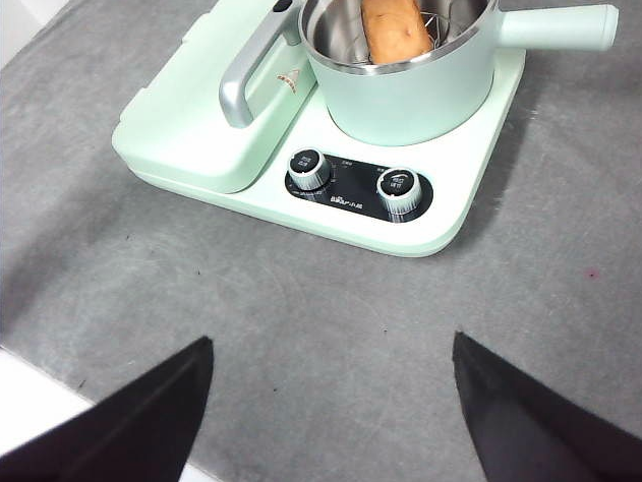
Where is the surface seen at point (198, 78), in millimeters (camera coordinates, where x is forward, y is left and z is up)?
(473, 124, 166)

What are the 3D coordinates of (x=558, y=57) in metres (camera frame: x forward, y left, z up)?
(0.470, -0.244, 0.190)

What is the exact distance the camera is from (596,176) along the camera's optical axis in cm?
39.2

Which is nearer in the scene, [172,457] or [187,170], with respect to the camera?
[172,457]

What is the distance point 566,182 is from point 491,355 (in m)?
0.348

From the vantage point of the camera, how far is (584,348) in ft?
1.076

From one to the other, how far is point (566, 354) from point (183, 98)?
1.342 feet

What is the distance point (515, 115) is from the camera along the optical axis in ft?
1.472

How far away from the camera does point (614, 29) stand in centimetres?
31.9

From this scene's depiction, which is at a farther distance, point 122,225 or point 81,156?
point 81,156

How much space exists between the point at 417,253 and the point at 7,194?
552 millimetres

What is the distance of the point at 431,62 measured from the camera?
32.8cm

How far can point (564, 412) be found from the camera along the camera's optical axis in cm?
8.1

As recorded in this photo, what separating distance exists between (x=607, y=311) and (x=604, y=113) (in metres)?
0.197

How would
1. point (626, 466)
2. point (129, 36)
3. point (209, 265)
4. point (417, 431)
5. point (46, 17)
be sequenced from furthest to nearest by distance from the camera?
point (46, 17) > point (129, 36) > point (209, 265) > point (417, 431) > point (626, 466)

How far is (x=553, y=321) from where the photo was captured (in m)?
0.343

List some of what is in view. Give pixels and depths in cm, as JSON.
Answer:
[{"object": "orange-brown potato", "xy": [396, 28], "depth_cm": 35.7}]

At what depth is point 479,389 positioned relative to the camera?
0.100 meters
